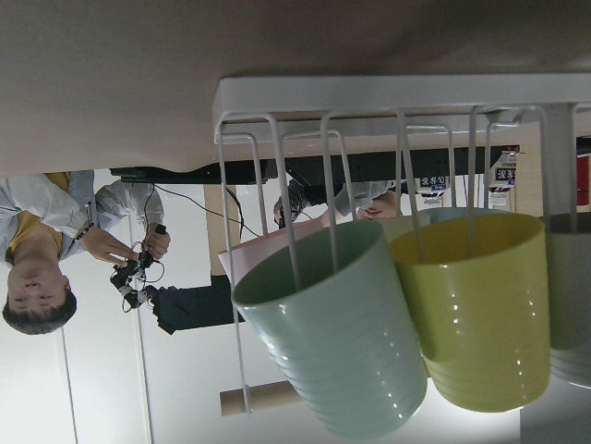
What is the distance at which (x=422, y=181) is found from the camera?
81.5 centimetres

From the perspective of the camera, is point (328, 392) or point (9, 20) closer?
point (9, 20)

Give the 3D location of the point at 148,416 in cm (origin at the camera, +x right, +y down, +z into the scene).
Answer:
(-86.9, 113.4, 252.1)

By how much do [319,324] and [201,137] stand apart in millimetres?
245

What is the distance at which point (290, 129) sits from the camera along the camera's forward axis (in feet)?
1.044

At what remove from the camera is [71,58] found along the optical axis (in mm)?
144

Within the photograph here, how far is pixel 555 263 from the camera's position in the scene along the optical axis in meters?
0.208

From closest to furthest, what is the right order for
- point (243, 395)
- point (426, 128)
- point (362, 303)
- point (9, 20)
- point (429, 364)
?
point (9, 20)
point (362, 303)
point (429, 364)
point (243, 395)
point (426, 128)

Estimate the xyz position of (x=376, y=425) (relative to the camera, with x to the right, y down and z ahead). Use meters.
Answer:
(0.034, 0.086, 0.182)

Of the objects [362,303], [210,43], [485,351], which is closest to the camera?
[210,43]

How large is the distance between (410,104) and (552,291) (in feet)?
0.388

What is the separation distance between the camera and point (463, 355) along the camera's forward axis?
0.195 metres

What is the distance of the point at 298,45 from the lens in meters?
0.146

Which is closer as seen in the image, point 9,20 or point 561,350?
point 9,20

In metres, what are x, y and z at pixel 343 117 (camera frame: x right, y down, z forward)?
(0.035, -0.079, 0.315)

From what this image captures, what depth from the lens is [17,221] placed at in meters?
1.398

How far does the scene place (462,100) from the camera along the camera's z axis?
19.9 centimetres

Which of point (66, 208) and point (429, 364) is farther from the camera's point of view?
point (66, 208)

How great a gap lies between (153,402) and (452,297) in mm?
2697

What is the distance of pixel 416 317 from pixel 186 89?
5.95 inches

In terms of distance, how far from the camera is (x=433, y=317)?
0.640 ft

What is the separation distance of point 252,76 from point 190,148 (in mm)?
271
